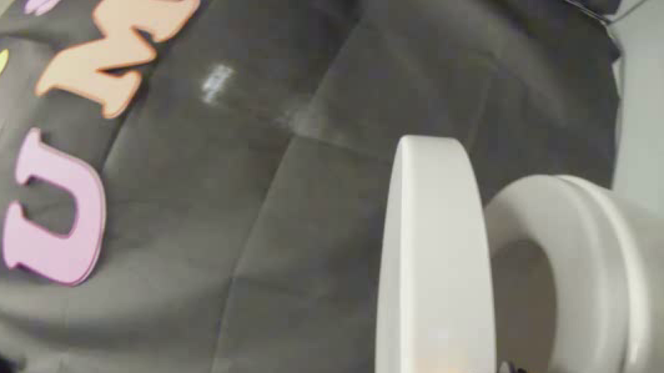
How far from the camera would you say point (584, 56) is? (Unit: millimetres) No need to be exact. 835 millimetres
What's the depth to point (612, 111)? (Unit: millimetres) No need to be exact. 788 millimetres
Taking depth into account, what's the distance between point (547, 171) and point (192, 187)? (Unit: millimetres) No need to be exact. 707 millimetres
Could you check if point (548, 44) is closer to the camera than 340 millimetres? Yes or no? No
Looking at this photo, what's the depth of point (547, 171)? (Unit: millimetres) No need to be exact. 765 millimetres
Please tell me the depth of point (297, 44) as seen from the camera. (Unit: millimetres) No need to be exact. 819 millimetres
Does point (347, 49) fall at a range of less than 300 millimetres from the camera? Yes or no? No
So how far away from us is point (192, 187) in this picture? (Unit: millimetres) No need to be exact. 732 millimetres
